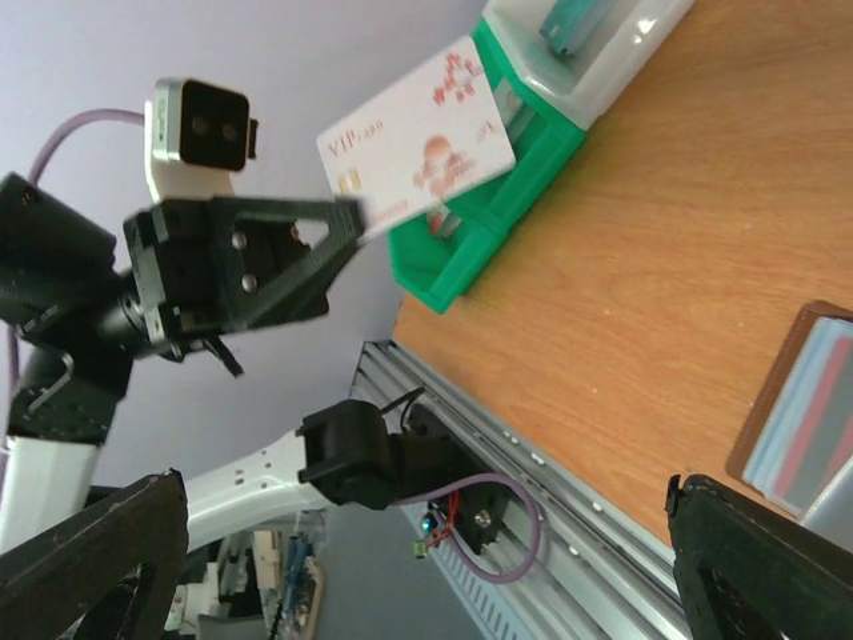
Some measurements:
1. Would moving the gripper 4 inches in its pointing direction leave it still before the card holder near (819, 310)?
Yes.
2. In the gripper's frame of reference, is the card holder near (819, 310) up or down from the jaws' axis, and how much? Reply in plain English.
In the tool frame, the vertical correction needed to align with the card holder near (819, 310) is 1.7 inches down.
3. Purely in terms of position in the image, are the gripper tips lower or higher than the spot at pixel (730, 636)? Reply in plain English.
The gripper tips are higher in the image.
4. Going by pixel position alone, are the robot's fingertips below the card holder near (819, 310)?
Yes.
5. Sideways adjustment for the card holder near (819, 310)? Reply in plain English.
The lateral shift required before the jaws line up with the card holder near (819, 310) is 8.0 inches to the right.
